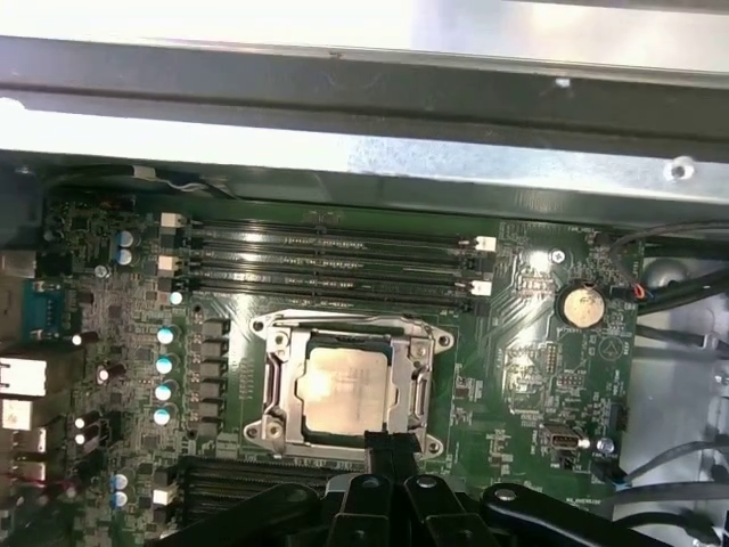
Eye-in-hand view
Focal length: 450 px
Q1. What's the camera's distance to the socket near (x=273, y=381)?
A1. 22.9 cm

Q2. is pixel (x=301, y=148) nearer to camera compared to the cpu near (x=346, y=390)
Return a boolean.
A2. true

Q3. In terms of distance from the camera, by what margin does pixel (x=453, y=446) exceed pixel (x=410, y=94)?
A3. 15.9 cm

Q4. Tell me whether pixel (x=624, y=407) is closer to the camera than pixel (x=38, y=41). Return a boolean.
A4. false

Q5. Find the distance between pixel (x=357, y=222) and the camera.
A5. 22.7 cm

